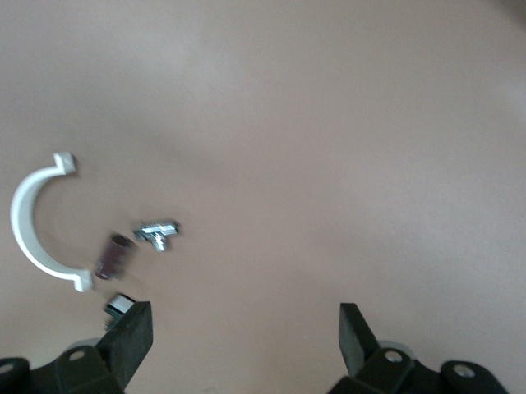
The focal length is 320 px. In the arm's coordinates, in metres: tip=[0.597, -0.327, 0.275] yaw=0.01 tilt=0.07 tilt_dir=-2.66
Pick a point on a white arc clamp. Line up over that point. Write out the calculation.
White arc clamp: at (22, 204)
Spot straight below the gripper: (271, 220)
Gap right in the image ≈ -0.358 m
Gap up in the image ≈ 0.027 m
Image right, in the arm's axes = (cos(yaw), sin(yaw)) = (cos(0.01), sin(0.01)) = (1.000, 0.010)
Image up, in the arm's axes = (-sin(yaw), cos(yaw)) = (-0.010, 1.000)
Move = gap right × image right + gap up × image up = -0.358 × (1.000, 0.010) + 0.027 × (-0.010, 1.000) = (-0.358, 0.023) m
New position = tip + move = (0.597, -0.327) + (-0.358, 0.023) = (0.239, -0.304) m
Length of the move = √((-0.358)² + 0.023²) = 0.359 m
Lined up before moving (within 0.02 m)? 0.359 ≥ 0.02, so no
